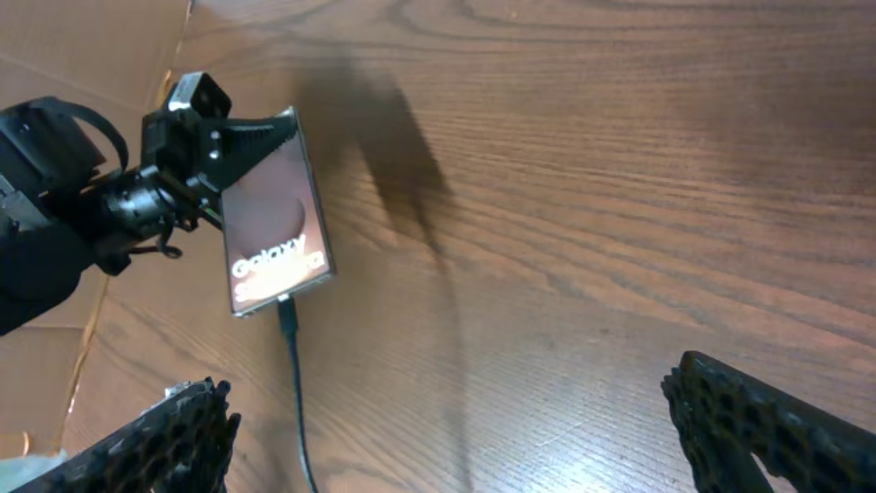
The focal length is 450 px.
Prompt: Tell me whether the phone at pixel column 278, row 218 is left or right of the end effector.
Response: left

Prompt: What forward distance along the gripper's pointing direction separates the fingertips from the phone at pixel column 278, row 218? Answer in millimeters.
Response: 219 mm

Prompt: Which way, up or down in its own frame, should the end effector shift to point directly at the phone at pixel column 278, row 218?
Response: down

